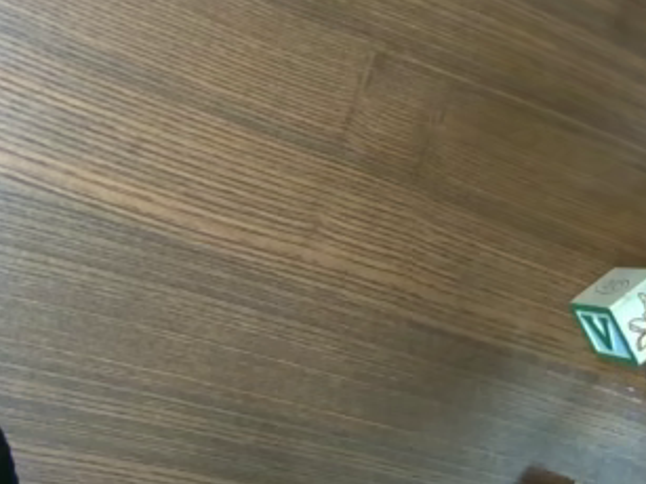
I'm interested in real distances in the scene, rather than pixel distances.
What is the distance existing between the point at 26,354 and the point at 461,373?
0.566ft

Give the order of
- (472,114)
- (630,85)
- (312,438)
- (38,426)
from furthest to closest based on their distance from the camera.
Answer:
(630,85) → (472,114) → (312,438) → (38,426)

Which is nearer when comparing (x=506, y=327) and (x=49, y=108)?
(x=49, y=108)

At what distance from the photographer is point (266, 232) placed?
0.272 meters

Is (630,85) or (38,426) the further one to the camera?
(630,85)

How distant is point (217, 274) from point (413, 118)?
0.105 metres

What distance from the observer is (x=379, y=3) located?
28.7cm

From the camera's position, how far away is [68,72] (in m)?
0.254

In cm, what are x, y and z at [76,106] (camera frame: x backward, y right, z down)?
(-25.4, -9.1, -5.0)

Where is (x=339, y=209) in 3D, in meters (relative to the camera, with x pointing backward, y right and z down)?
(-0.280, 0.007, -0.013)

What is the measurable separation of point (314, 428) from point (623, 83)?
0.703 ft

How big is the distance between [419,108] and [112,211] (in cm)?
13.3

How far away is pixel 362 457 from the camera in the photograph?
0.281m

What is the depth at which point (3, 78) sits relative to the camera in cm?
24.8

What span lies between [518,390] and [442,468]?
0.048 meters

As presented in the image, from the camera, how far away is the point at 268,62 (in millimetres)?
273

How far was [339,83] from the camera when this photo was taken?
0.281 meters

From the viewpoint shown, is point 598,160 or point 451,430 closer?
point 451,430

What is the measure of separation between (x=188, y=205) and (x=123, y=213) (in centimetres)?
2.4

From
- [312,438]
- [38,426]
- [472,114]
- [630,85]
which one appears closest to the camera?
[38,426]

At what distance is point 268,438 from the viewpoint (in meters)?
0.271

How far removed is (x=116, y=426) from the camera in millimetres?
256

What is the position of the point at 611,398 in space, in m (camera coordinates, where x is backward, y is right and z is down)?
(-0.313, 0.133, 0.073)
